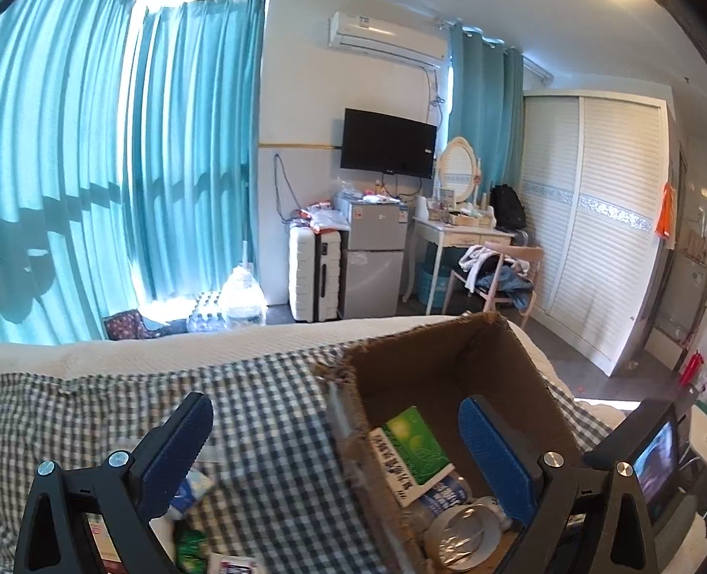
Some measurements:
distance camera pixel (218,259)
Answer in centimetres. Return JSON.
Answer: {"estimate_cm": 201.6}
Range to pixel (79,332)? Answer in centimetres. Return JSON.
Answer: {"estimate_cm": 89.5}
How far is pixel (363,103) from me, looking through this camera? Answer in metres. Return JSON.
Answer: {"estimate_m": 1.845}
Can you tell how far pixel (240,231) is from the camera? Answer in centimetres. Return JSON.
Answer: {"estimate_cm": 199.9}
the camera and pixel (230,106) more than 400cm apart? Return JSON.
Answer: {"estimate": false}
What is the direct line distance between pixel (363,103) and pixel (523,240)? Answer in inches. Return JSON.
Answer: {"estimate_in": 64.5}
